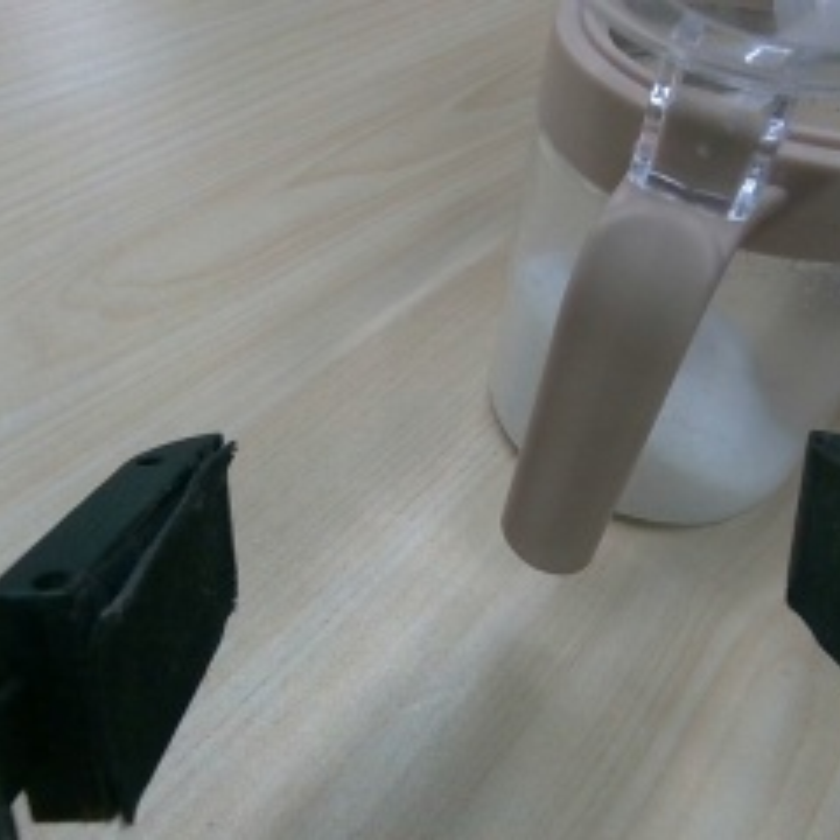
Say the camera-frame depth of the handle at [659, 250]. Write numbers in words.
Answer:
ten centimetres
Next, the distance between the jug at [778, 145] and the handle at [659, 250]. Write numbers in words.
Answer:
two centimetres
